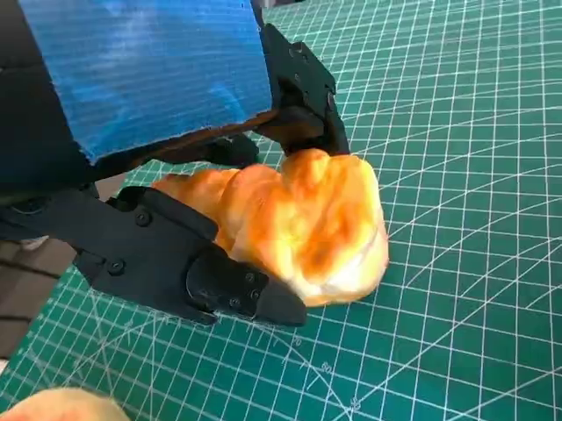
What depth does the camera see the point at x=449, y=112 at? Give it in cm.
17.8 centimeters

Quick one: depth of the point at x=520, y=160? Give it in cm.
15.0 centimeters

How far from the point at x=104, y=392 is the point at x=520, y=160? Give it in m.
0.215 meters

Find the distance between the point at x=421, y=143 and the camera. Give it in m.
0.173 meters

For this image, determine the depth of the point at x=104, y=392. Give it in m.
0.157 meters

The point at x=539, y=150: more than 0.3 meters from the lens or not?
No

